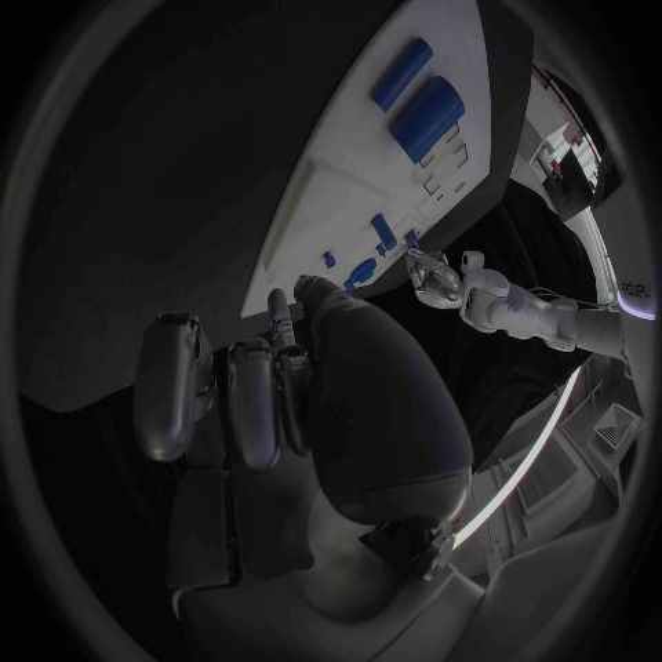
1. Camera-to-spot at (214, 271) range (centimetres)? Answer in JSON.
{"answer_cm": 14.8}
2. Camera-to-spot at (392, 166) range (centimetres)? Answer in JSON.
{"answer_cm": 14.7}
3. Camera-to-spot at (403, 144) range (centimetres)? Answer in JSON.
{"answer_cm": 10.5}
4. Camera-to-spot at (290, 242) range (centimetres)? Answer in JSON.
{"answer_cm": 15.7}
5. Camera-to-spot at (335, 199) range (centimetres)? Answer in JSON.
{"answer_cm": 14.3}
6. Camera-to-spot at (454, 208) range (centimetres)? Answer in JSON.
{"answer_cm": 32.9}
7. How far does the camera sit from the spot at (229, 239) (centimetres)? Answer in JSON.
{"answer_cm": 13.1}
